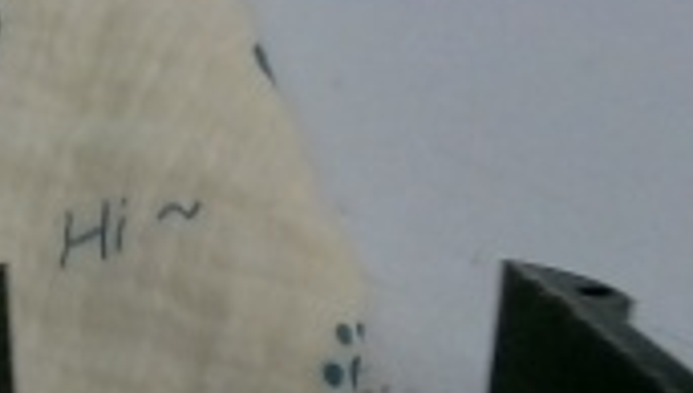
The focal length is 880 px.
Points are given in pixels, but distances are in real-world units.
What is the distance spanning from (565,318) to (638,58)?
118 mm

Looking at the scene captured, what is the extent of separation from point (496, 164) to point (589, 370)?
9.1cm

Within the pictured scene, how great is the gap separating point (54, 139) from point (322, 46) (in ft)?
0.201

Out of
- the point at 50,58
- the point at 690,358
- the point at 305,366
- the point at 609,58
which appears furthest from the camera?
the point at 609,58

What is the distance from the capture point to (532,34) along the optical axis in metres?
0.199

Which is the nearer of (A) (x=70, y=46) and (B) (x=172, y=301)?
(B) (x=172, y=301)

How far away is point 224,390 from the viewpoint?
12.2 cm

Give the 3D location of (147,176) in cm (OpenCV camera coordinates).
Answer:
(-3.5, -0.4, 15.2)

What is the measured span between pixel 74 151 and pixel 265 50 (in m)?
0.050

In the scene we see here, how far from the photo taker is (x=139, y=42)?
0.178m

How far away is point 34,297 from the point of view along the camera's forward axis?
13.4 cm

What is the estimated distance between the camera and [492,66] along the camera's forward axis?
0.628 ft

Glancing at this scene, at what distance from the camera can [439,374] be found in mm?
144

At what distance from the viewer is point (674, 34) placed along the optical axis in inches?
7.96

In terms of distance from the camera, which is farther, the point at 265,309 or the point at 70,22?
the point at 70,22

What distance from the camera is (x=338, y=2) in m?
0.201

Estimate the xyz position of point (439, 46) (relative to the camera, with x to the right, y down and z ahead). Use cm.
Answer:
(1.8, -3.0, 19.4)

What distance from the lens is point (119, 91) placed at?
0.550ft

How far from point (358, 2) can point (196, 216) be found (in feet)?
0.253

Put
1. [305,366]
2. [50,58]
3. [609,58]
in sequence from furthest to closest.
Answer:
1. [609,58]
2. [50,58]
3. [305,366]

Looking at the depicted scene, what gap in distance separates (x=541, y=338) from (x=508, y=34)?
114 millimetres

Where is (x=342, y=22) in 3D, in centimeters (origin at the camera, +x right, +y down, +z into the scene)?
(-0.2, -3.7, 19.7)
